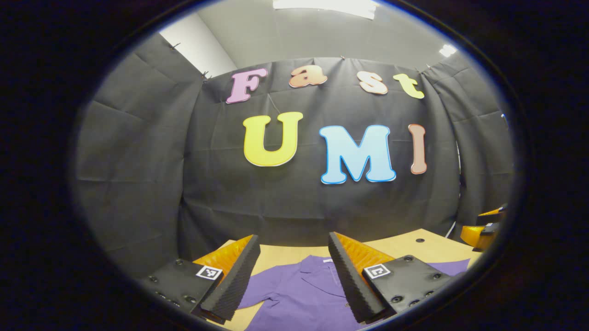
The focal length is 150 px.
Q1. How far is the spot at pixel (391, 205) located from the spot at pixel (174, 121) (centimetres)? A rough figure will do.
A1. Roughly 157 cm.

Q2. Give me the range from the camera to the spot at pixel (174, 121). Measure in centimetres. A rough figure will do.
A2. I'd say 81 cm.

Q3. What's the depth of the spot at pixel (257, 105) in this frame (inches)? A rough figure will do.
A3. Somewhere near 34 in.

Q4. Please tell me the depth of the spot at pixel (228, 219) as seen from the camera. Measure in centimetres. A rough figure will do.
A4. The camera is 79 cm from the spot at pixel (228, 219).

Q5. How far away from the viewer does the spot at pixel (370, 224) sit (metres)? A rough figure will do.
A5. Close to 0.62 m.

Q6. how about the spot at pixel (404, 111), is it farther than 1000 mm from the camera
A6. no

